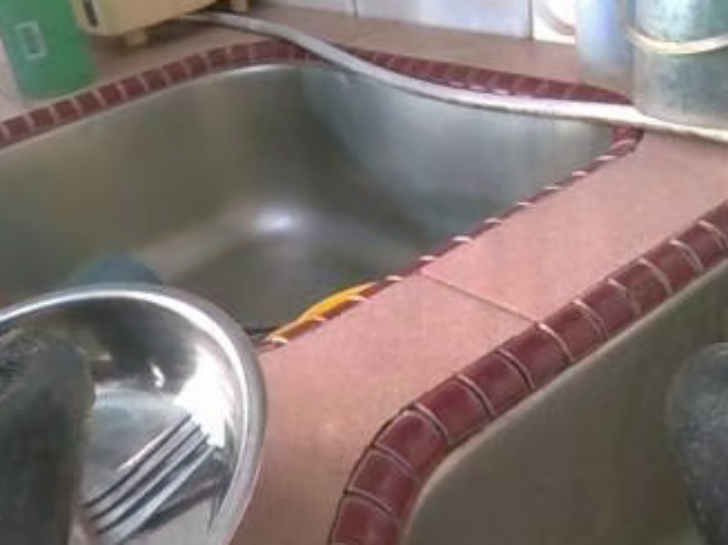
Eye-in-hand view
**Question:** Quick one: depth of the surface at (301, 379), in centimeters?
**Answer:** Approx. 31.3 cm.

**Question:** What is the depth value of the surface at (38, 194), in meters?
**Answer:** Approx. 0.669 m.

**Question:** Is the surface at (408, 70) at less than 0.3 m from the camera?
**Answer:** No.

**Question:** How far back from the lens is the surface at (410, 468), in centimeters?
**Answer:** Approx. 27.2 cm.

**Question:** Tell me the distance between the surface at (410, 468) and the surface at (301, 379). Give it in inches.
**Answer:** Approx. 2.3 in.

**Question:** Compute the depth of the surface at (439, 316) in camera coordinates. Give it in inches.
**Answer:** Approx. 13.2 in.

